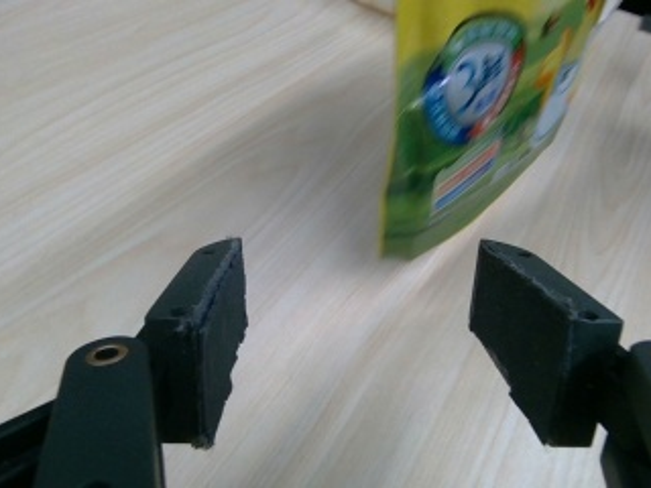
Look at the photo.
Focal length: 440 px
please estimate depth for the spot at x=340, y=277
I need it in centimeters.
21.3

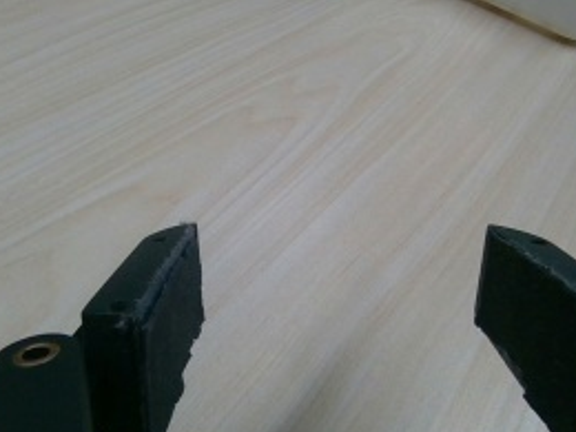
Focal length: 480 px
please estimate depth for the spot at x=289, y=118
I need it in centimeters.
25.2

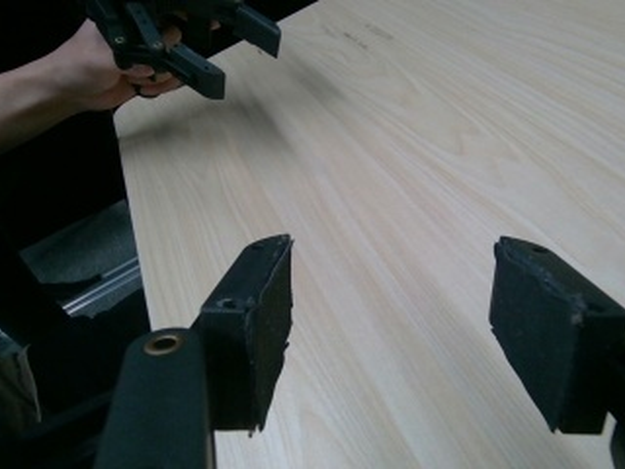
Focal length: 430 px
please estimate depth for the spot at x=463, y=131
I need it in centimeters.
29.5

